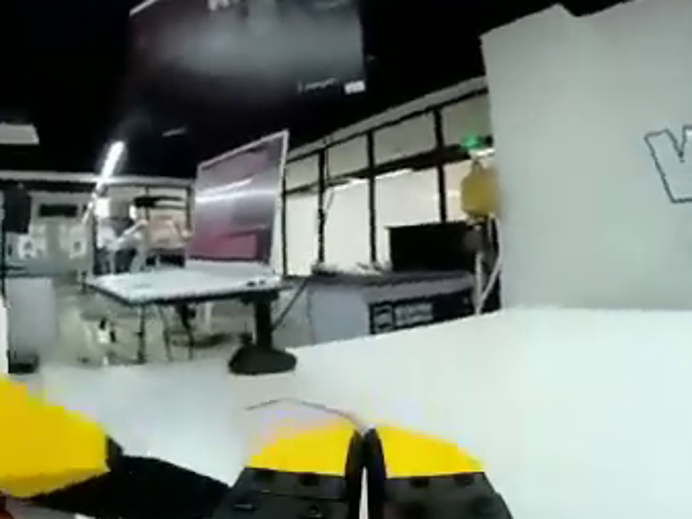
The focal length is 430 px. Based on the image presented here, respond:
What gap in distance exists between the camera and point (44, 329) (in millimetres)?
2976

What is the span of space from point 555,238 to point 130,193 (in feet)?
18.479

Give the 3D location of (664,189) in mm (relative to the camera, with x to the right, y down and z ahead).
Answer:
(1915, -383, 2087)

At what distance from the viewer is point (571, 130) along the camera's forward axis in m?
2.491

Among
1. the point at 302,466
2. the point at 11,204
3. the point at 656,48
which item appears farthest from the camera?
the point at 11,204

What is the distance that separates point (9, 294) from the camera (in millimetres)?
2783

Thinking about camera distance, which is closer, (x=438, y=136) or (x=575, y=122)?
(x=575, y=122)

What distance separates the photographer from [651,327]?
710 millimetres

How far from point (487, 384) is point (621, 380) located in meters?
0.176

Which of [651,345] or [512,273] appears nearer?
[651,345]

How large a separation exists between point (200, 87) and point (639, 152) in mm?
2557

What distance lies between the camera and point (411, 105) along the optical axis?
4.333m

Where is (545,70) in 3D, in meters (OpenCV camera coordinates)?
(1.378, -1.282, 2.573)

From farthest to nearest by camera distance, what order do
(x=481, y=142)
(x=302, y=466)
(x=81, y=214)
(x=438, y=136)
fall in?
(x=81, y=214)
(x=438, y=136)
(x=481, y=142)
(x=302, y=466)

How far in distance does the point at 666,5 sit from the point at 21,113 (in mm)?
5963

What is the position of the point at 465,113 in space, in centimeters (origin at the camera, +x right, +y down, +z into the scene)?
(113.5, -137.5, 386.8)

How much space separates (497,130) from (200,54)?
2.537 metres

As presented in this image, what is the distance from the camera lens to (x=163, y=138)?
83.0cm

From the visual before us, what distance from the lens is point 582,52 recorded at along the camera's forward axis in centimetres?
238.0

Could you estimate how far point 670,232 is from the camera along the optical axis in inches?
81.72

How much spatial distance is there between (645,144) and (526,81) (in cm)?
95.6

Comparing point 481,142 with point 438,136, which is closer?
point 481,142

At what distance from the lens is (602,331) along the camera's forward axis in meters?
0.753
